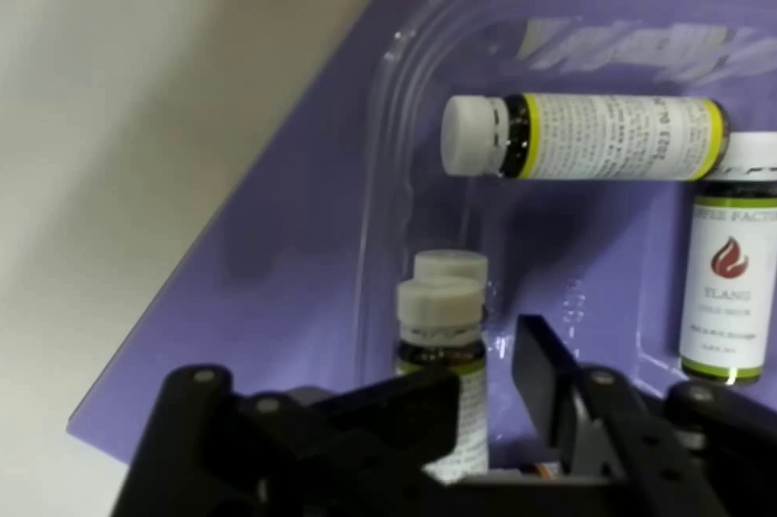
**Question:** What's your best estimate of how long the yellow-banded bottle seen at <616, 138> is, in inches? Return JSON.
**Answer:** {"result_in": 3.4}

**Question:** Would you mind estimating how wide the yellow-banded bottle seen at <616, 138> is, in inches? Return JSON.
**Answer:** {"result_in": 0.9}

**Question:** Along the viewing direction, how far away is the green-banded bottle seen at <729, 287>, in inches? Return JSON.
**Answer:** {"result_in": 7.2}

**Question:** How far does the yellow-banded bottle seen at <616, 138> lie from the point of view of this shot, in inches? Return JSON.
**Answer:** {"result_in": 6.5}

